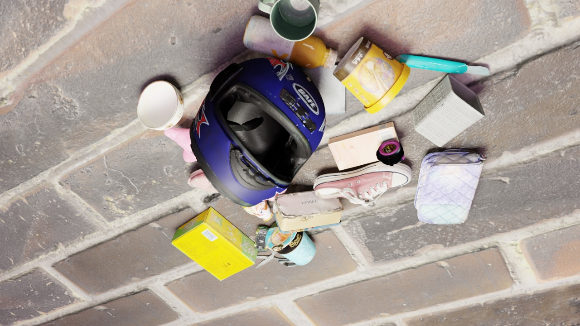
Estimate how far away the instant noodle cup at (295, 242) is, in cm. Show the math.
Opposite edges: (268, 229), (314, 257)
Actual size ≈ 15.1 cm
Apparent size = √((314 - 268)² + (257 - 229)²) = 54 px
Focal length ≈ 420 px
Depth = focal length × actual size / apparent size = 420 × 15.1 / 54 = 117.4 cm
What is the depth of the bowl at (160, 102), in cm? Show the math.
Opposite edges: (160, 80), (160, 130)
Actual size ≈ 11.6 cm
Apparent size = 130 - 80 = 50 px
Depth = focal length × actual size / apparent size = 420 × 11.6 / 50 = 97.4 cm
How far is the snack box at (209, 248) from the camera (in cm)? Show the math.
Opposite edges: (188, 221), (246, 268)
Actual size ≈ 22.4 cm
Apparent size = √((246 - 188)² + (268 - 221)²) = 75 px
Depth = focal length × actual size / apparent size = 420 × 22.4 / 75 = 125.4 cm
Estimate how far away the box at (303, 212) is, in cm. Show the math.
Opposite edges: (273, 215), (342, 208)
Actual size ≈ 17.8 cm
Apparent size = √((342 - 273)² + (215 - 208)²) = 69 px
Depth = focal length × actual size / apparent size = 420 × 17.8 / 69 = 108.3 cm
